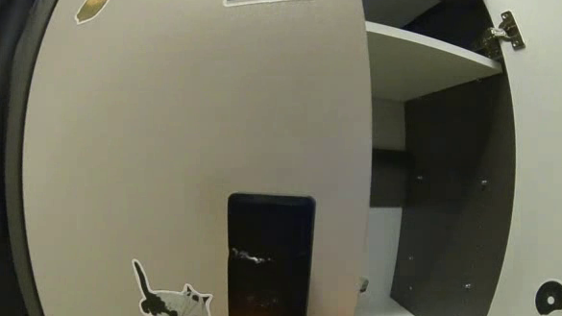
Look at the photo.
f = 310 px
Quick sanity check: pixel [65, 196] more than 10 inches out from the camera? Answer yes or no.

No

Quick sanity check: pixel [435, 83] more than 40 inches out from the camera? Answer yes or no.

No

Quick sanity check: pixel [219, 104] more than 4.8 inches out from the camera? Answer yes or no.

Yes

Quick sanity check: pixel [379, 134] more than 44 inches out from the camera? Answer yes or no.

No

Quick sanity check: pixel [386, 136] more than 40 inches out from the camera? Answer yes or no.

No

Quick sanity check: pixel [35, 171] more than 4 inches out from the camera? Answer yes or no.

Yes

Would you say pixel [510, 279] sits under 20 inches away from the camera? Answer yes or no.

Yes

